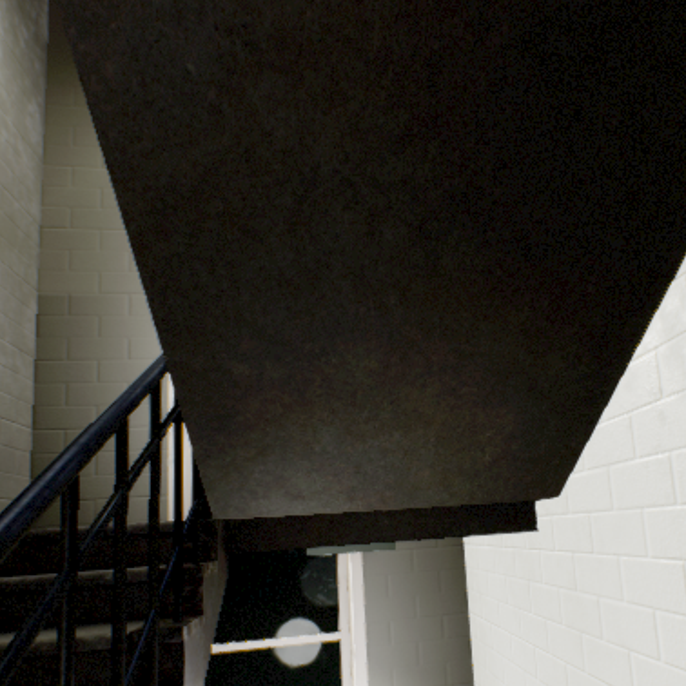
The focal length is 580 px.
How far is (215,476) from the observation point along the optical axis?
221cm

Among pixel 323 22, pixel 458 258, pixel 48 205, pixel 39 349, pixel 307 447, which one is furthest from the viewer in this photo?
pixel 48 205

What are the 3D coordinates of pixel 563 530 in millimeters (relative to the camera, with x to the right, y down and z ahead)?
(987, 840, 2394)

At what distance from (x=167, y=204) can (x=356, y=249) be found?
450mm

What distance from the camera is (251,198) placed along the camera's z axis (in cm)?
149

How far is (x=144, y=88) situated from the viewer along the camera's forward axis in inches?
52.5

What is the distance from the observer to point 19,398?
4237 millimetres

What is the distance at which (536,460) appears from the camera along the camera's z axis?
2254mm

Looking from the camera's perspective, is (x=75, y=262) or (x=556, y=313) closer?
(x=556, y=313)

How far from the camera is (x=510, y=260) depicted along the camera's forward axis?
1.62 metres

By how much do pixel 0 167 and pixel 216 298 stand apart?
11.1 feet

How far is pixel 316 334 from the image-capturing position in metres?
1.77

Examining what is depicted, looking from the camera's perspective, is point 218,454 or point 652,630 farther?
point 218,454

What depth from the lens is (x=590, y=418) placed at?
209 cm

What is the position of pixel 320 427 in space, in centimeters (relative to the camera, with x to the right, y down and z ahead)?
(-7, 30, 205)

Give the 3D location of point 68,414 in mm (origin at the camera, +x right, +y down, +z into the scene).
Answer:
(-1889, 546, 4410)

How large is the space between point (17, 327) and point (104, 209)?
44.8 inches

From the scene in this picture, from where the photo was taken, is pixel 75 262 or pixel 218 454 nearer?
pixel 218 454

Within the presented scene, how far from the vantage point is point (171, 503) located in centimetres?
420

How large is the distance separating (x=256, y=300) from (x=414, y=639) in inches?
130

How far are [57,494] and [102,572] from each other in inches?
47.6

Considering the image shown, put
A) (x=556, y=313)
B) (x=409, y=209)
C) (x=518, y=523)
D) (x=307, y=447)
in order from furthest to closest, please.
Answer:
(x=518, y=523) → (x=307, y=447) → (x=556, y=313) → (x=409, y=209)

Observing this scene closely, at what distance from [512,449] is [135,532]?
1.57 meters
